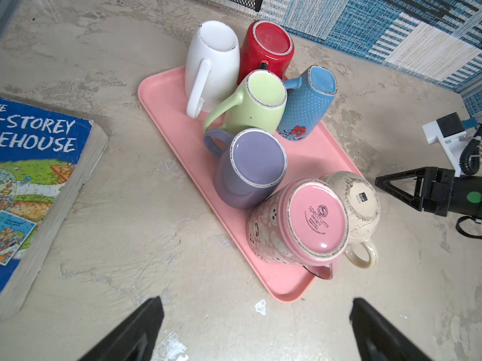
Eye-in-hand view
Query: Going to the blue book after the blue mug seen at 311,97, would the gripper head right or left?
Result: Left.
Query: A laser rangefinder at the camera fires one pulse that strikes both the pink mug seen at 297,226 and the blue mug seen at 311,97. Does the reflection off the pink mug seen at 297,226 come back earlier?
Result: Yes.
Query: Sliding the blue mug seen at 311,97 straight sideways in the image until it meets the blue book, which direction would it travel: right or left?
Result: Left.
